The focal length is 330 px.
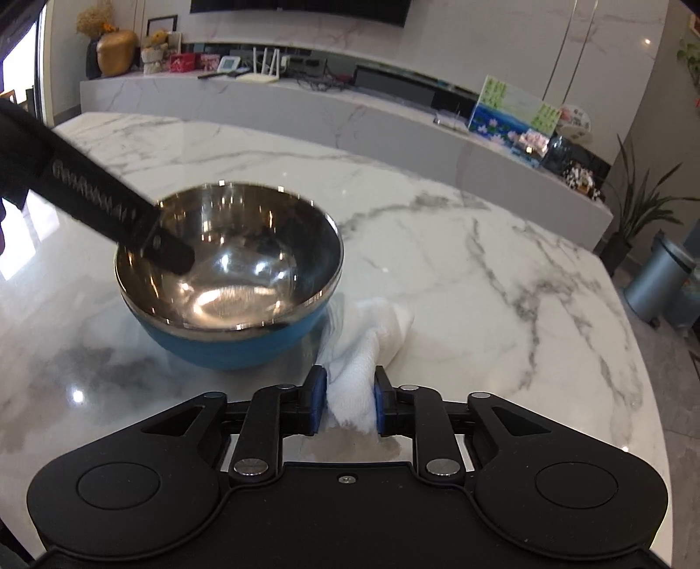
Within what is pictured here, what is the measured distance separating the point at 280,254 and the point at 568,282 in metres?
0.36

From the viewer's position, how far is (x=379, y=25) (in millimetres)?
1103

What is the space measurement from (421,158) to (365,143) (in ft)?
0.80

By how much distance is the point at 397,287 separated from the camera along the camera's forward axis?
273 millimetres

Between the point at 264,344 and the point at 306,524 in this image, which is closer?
the point at 306,524

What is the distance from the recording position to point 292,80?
1318mm

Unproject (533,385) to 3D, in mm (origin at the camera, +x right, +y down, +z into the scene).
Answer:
(148, 72, 226)

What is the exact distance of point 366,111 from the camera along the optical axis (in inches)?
47.36

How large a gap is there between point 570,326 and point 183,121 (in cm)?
66.9

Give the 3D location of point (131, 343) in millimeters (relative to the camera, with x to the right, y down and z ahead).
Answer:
(-144, 32, 181)

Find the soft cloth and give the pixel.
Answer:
(362, 350)

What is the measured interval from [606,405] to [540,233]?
0.29 meters

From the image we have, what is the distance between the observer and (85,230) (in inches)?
9.56

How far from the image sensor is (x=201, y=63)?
140.1cm

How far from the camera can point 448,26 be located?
1.02 meters

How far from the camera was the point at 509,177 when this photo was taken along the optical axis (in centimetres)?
118.4

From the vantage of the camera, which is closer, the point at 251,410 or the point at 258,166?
the point at 251,410

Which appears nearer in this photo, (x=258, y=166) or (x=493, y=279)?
(x=493, y=279)
